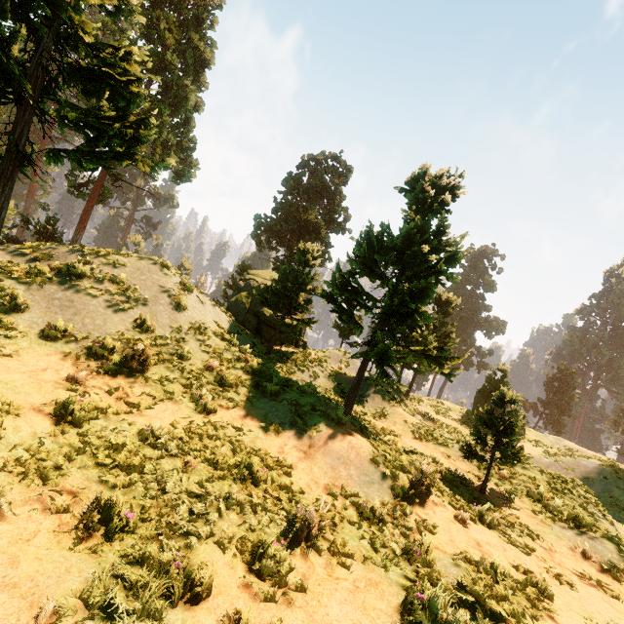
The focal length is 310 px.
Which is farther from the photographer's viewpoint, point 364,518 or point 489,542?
point 489,542

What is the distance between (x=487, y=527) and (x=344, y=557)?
4.97 metres

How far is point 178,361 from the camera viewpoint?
31.7 ft

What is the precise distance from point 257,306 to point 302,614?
50.8 feet

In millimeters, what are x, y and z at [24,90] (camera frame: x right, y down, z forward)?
(-6812, -5263, 7402)

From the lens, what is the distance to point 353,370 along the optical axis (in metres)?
24.1

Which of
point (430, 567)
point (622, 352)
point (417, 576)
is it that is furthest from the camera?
point (622, 352)

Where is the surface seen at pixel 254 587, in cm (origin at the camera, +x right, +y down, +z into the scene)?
(-76, 369, 418)

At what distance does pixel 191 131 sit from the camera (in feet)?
107

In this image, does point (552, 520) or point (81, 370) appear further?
point (552, 520)

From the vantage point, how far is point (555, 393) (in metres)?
57.2

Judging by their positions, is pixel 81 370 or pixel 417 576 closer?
pixel 417 576

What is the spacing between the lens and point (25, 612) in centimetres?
274

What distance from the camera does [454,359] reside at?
12.4 meters

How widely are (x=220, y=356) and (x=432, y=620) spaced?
8578mm

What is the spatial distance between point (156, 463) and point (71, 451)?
136cm

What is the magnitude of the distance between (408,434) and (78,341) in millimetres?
13133

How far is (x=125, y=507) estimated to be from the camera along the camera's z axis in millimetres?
4391

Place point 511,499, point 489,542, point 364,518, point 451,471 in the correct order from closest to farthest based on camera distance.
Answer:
point 364,518
point 489,542
point 511,499
point 451,471

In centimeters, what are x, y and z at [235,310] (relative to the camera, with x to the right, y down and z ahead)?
(-450, -9, 1834)

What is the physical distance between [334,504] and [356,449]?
6.18 feet

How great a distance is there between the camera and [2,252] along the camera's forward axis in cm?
1115

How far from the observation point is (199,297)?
14.1 m
